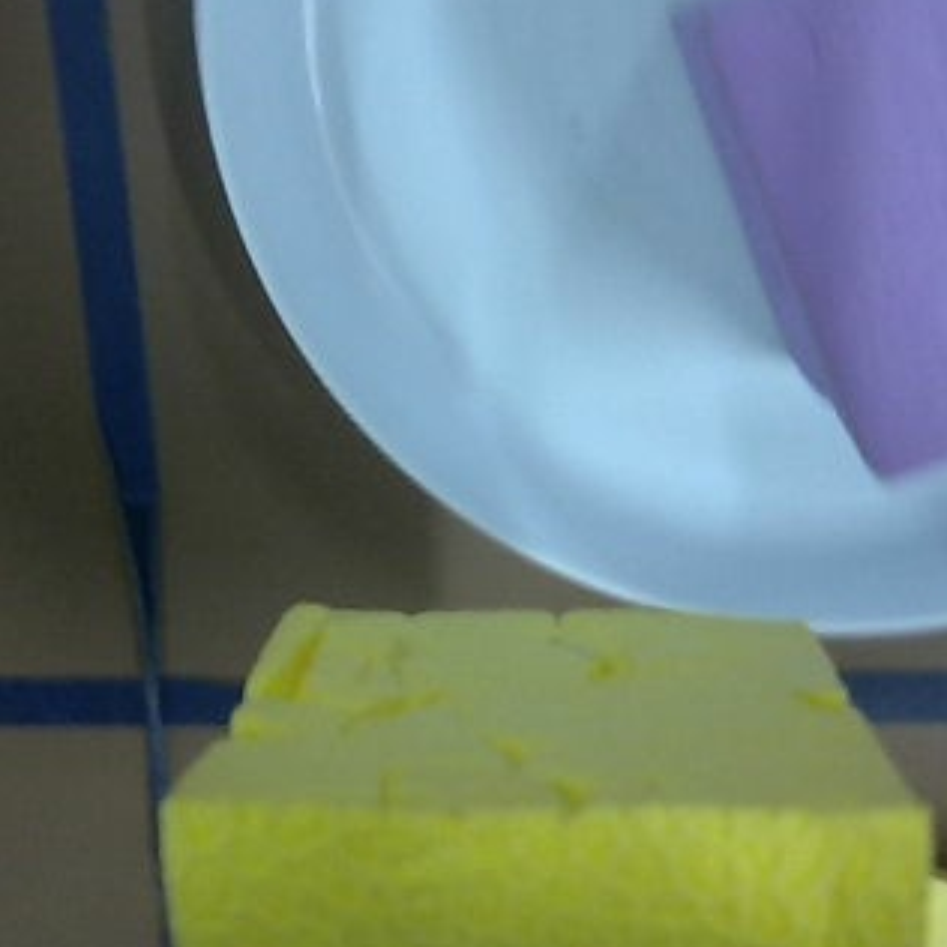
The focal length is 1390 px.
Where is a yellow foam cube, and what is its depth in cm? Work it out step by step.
Position in the image: (534, 888)
Edges: (166, 882), (927, 882)
Size in the image = 927 − 166 = 761 px
Physical size ≈ 6.0 cm
Distance from the camera = focal length × physical size ÷ size in the image = 1390 × 6.0 ÷ 761 = 11.0 cm
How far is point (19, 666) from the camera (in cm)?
25.2
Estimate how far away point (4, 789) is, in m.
0.26
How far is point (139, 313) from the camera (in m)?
0.23
